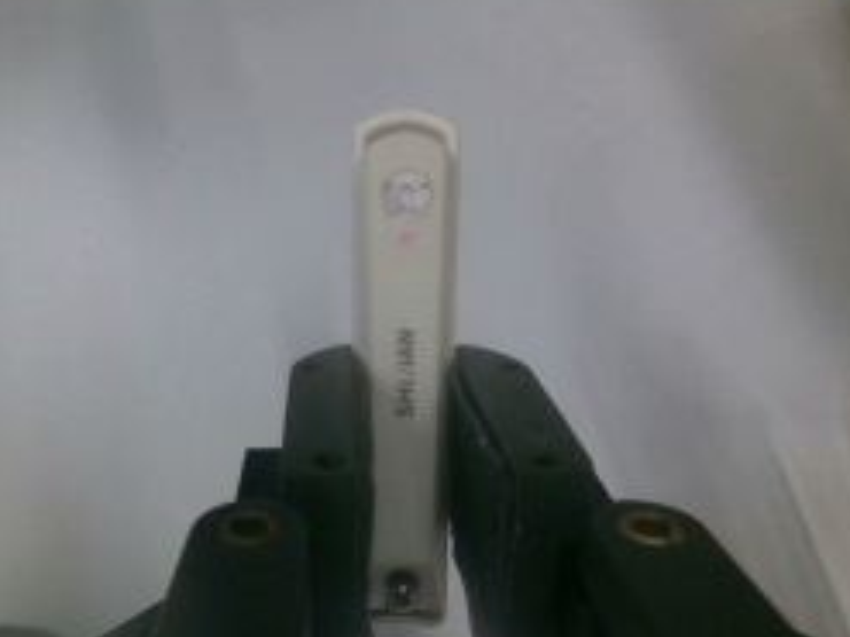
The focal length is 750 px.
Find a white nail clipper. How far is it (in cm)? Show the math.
Position in the image: (404, 160)
Endpoints: (406, 115), (406, 618)
Size in pixels = 618 - 115 = 503 px
Physical size ≈ 5.9 cm
Depth = focal length × physical size / size in pixels = 750 × 5.9 / 503 = 8.8 cm
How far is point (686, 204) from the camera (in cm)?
19.8
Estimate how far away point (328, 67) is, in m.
0.233
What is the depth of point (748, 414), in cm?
17.3
